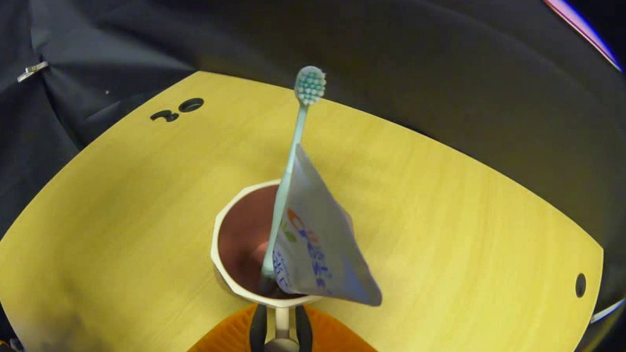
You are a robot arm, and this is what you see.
Operator: What is the depth value of the spot at (x=83, y=203), in millimetres?
Robot: about 308 mm
Operator: What is the depth value of the spot at (x=426, y=174), in millimetres?
Robot: about 349 mm
Operator: What is the depth value of the spot at (x=314, y=33), in millimetres?
Robot: about 305 mm
Operator: What is the depth value of the spot at (x=85, y=260), in millimetres?
Robot: about 243 mm
Operator: What is the depth value of the spot at (x=206, y=98), in millimetres?
Robot: about 473 mm
